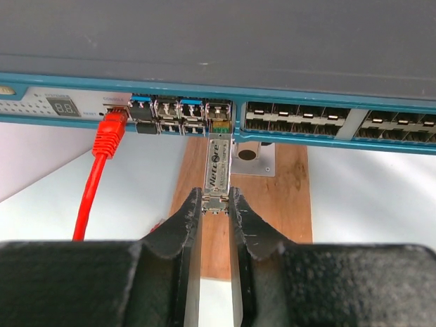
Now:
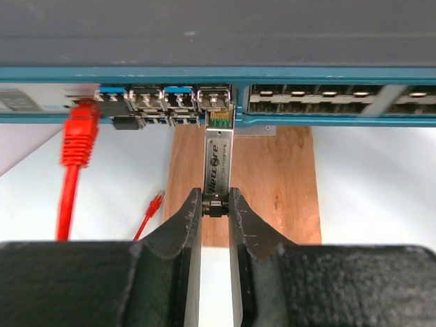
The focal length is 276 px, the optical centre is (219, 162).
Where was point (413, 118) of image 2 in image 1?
[379, 143]
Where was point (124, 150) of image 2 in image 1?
[133, 179]
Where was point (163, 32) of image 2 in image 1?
[184, 61]
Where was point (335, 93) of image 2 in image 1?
[312, 115]
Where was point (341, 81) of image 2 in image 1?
[315, 103]
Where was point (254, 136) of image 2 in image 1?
[255, 175]
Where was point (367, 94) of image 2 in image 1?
[338, 117]
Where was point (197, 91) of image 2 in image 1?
[205, 104]
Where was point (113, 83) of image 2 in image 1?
[143, 93]
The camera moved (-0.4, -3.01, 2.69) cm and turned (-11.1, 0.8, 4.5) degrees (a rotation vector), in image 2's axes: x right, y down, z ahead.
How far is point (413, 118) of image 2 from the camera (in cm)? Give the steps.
Match in image 1: (379, 143)
Lens distortion: small
Without the rotation = (379, 143) rotated by (11.1, -0.8, -4.5) degrees = (376, 75)
Disparity in y = 75 - 118 = -43 px
Pixels from centre = 75 - 162 = -87 px
Depth = (focal length × move down - pixels from centre × move ahead) / disparity = (276 × (-3.01) - (-87) × 2.69) / (-43) = (-830.76 - (-234.03)) / (-43) = -596.73 / (-43) = 13.9 cm
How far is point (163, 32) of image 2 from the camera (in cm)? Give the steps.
Match in image 1: (184, 61)
Lens distortion: small
Without the rotation = (184, 61) rotated by (11.1, -0.8, -4.5) degrees = (166, -2)
Disparity in y = -2 - 32 = -34 px
Pixels from centre = -2 - 162 = -164 px
Depth = (focal length × move down - pixels from centre × move ahead) / disparity = (276 × (-3.01) - (-164) × 2.69) / (-34) = (-830.76 - (-441.16)) / (-34) = -389.6 / (-34) = 11.5 cm
